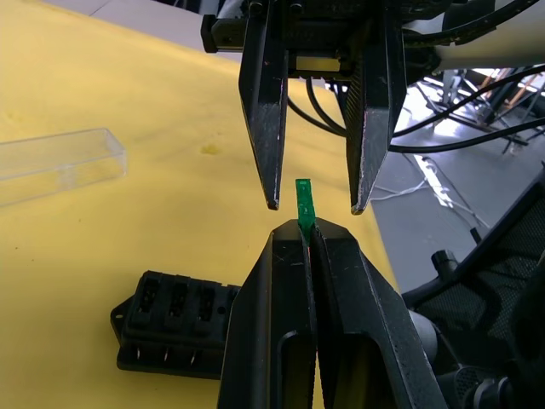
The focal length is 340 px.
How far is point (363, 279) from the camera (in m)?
0.067
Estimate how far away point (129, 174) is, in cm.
27.9
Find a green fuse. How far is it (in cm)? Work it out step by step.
Pixel: (305, 206)
Endpoints: (304, 179), (308, 241)
Size in pixels = sqrt((308 - 304)^2 + (241 - 179)^2) = 62 px
Actual size: about 1.7 cm
Depth = focal length * actual size / size in pixels = 340 * 1.7 / 62 = 9.3 cm
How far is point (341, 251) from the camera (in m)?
0.074
